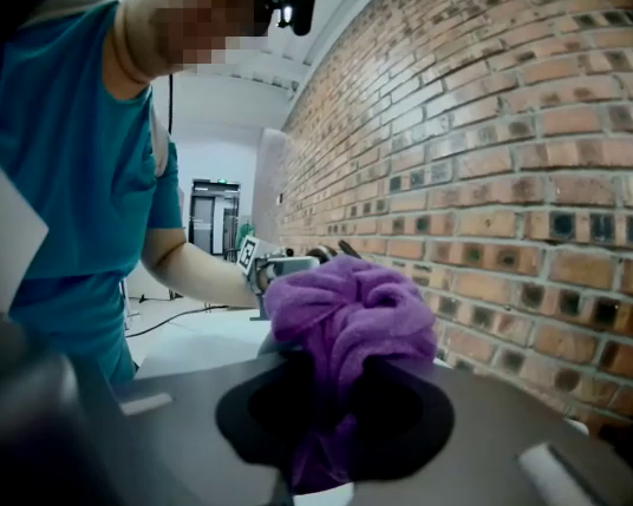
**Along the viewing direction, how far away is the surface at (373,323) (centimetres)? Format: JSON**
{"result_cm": 8.0}

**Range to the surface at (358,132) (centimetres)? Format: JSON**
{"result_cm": 61.4}

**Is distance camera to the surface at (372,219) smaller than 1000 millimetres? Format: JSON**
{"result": true}

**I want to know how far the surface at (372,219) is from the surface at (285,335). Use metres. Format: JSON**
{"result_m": 0.515}

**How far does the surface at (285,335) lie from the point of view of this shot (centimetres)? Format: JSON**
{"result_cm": 8.9}

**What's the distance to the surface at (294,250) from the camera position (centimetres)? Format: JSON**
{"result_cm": 133.1}

